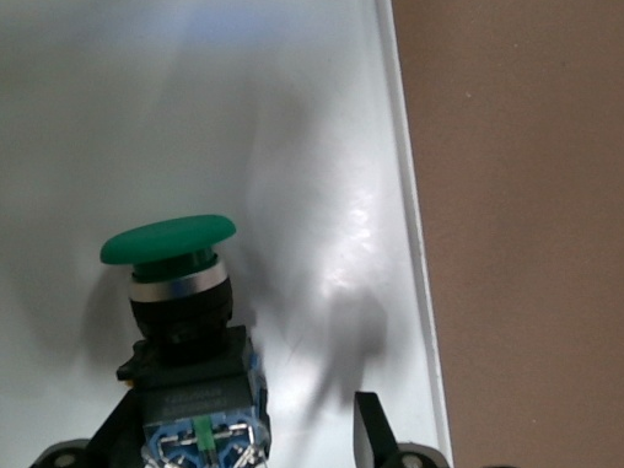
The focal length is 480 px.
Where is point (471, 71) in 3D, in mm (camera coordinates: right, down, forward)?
(77, -79, 235)

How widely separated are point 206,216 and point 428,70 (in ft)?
0.468

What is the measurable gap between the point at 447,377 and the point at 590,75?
168 millimetres

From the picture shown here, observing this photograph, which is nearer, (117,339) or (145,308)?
(145,308)

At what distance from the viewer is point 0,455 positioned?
0.527ft

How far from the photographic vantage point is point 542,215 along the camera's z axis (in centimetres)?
24.7

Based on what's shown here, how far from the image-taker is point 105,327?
16.0 cm

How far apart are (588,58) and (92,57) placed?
227 mm

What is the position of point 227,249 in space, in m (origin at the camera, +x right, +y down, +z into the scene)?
(-0.029, 0.005, 0.161)

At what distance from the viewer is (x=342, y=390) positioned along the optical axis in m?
0.171

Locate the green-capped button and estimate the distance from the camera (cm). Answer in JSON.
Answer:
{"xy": [183, 349], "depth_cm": 13.5}

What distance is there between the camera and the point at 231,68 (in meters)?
0.155

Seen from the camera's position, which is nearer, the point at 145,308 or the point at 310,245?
the point at 145,308

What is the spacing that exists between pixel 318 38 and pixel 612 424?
256 mm

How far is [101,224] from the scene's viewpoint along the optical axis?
156 mm

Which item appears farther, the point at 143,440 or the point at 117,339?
the point at 117,339

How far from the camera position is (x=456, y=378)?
0.253 m

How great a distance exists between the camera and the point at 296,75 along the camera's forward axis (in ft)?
0.515
